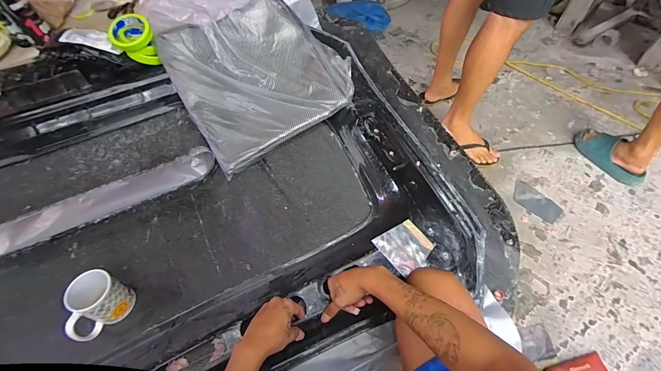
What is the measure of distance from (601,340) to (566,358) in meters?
0.123

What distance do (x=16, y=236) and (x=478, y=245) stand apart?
1060 millimetres

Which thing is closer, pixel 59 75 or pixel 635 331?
pixel 59 75

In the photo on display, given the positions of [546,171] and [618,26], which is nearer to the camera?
[546,171]

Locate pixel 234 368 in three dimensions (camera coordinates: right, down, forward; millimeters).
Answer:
(-140, 269, 455)

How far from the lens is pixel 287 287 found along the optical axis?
62.6 cm

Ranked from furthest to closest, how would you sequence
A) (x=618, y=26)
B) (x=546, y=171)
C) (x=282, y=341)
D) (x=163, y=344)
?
(x=618, y=26), (x=546, y=171), (x=163, y=344), (x=282, y=341)

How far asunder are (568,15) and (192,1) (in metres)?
1.859

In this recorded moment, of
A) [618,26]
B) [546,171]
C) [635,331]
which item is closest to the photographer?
[635,331]

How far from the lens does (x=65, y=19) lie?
1.118m

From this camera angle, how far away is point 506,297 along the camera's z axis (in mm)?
665

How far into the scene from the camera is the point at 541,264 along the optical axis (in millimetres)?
946

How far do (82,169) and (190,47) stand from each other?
38.9cm

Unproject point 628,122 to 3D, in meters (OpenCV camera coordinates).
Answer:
(1.245, -0.265, 1.296)

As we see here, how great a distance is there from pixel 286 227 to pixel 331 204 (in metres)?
0.122

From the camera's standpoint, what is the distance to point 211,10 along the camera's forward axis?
2.646ft

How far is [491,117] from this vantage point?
4.349 feet

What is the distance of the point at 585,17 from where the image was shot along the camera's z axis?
161.0 centimetres

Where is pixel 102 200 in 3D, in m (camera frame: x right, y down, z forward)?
(-0.560, 0.038, 0.761)

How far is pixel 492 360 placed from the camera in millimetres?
354

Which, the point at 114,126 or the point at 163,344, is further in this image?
the point at 114,126

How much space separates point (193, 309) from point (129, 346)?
0.408 ft

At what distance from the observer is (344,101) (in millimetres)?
789
